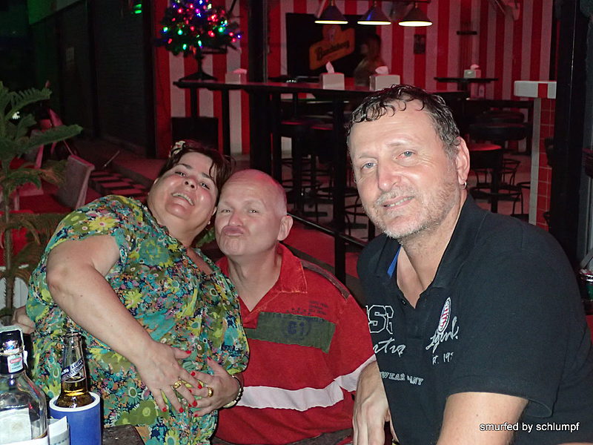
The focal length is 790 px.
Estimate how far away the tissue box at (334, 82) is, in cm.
433.0
